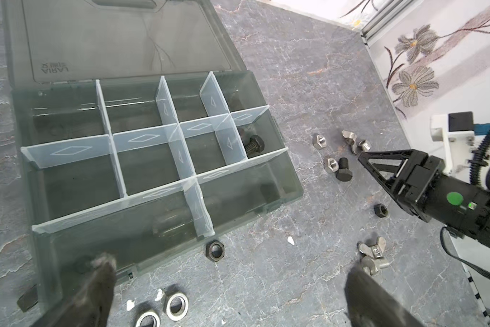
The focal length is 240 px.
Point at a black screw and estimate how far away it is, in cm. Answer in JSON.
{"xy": [256, 144], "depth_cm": 36.3}
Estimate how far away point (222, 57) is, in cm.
42.6
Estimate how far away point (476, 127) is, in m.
0.319
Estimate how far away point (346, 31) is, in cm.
67.5
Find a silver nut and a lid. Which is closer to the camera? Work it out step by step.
Silver nut: pixel (318, 140), depth ≈ 44.8 cm
Lid: pixel (86, 26), depth ≈ 33.9 cm
Compare the depths: 33.9 < 44.8
Closer: lid
